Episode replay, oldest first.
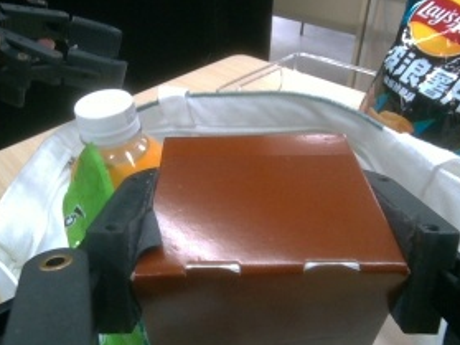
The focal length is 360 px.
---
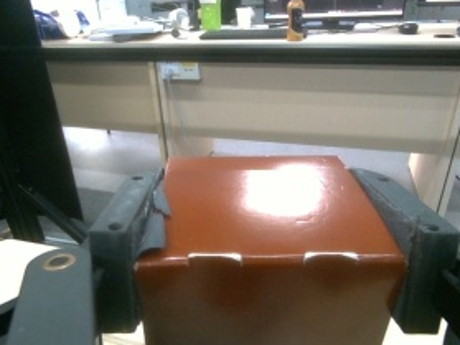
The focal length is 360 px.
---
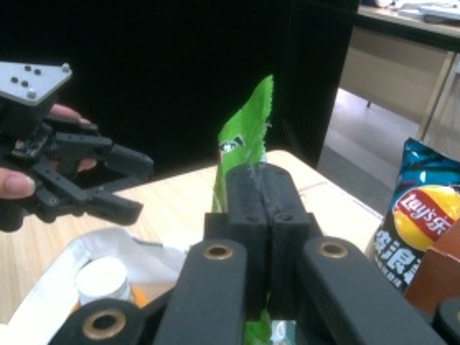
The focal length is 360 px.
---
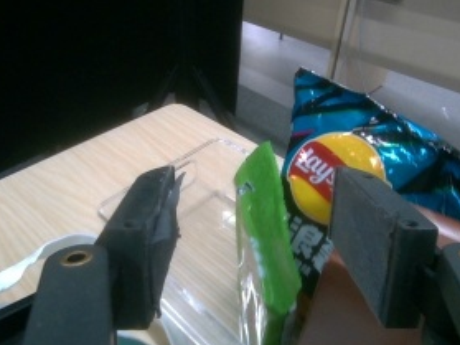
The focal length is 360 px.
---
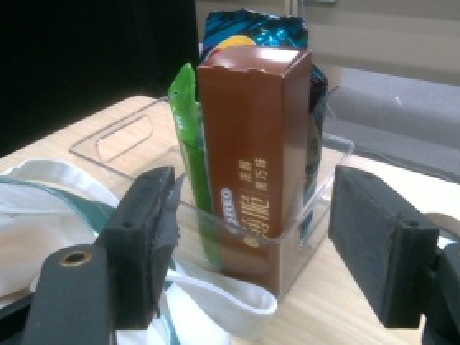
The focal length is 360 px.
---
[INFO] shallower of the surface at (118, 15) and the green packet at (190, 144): The green packet at (190, 144).
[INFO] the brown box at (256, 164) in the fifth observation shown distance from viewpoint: 22.3cm.
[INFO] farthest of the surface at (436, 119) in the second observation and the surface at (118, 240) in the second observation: The surface at (436, 119) in the second observation.
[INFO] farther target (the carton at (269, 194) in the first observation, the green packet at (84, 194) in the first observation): The green packet.
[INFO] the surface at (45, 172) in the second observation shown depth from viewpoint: 133.9cm.
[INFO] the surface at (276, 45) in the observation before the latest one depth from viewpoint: 246.6cm.
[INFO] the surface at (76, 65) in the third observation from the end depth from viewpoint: 115.8cm.
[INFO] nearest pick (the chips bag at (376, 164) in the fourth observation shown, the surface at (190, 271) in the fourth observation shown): The chips bag at (376, 164) in the fourth observation shown.
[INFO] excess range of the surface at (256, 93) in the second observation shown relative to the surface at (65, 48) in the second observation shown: 40.5cm.
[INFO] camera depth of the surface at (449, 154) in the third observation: 173.5cm.
